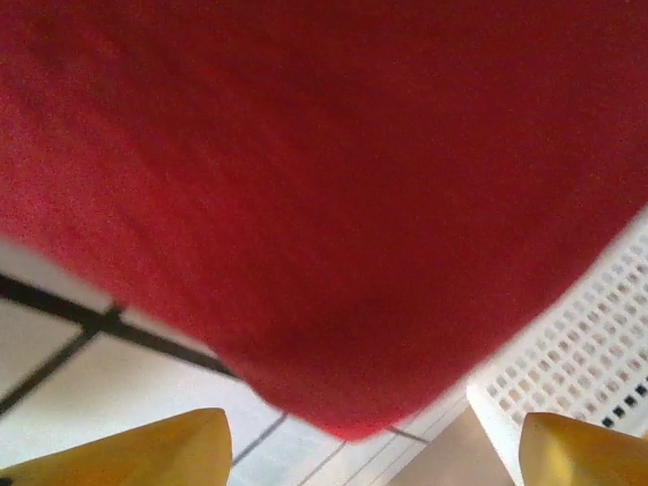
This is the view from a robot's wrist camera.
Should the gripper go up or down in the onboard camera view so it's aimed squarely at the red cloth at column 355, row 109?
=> Up, toward the red cloth at column 355, row 109.
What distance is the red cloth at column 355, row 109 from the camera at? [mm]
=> The red cloth at column 355, row 109 sits about 81 millimetres away.
